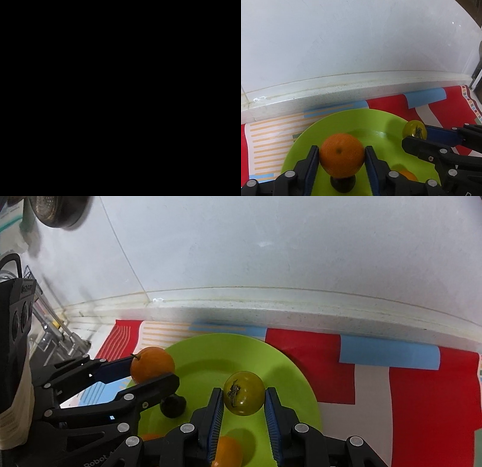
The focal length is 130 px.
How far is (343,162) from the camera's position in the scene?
86mm

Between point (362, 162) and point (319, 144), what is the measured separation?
8.0cm

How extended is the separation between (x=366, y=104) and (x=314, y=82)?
8.9cm

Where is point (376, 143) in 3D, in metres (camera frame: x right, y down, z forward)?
(0.022, 0.064, 0.181)

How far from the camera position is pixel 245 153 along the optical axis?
125 mm

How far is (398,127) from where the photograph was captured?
0.197m

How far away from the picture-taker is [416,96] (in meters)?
0.270

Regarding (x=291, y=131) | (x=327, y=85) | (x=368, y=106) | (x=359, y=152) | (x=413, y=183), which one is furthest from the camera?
(x=368, y=106)

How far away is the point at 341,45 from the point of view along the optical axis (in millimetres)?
163

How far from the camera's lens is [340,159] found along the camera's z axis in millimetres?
86

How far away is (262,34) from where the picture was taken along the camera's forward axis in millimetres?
106

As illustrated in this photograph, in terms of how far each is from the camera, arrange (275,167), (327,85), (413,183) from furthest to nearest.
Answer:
(327,85), (275,167), (413,183)

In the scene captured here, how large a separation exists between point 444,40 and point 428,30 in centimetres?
6.4

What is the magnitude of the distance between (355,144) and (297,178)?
0.163 ft

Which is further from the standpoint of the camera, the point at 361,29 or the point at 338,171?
the point at 361,29

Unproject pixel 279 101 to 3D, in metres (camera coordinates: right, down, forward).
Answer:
(-0.115, 0.003, 0.162)

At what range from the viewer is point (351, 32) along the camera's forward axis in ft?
0.513

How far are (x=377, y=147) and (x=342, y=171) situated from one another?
99mm

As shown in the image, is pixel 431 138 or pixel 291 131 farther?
pixel 291 131

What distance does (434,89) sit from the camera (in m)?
0.303

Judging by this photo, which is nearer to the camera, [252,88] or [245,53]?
[245,53]

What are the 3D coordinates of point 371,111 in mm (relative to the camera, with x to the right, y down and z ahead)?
(16, 20, 206)

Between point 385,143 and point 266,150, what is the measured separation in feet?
0.557
